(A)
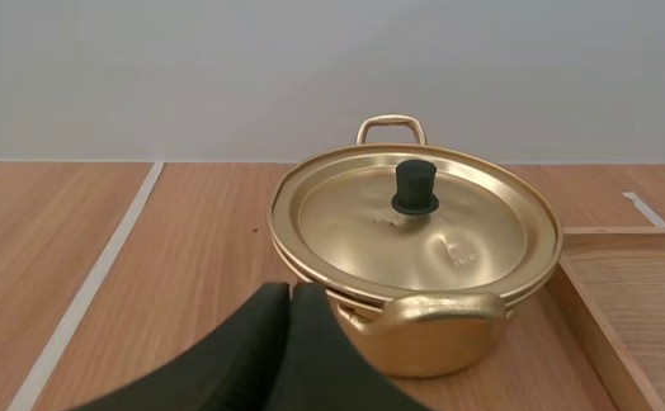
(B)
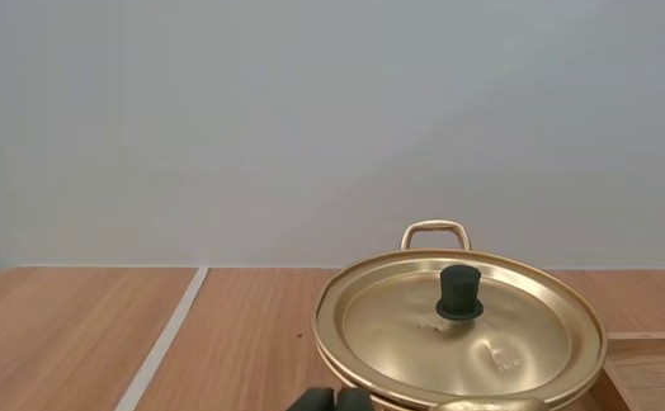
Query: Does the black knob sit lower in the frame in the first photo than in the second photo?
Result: no
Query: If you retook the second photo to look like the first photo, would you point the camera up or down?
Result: down
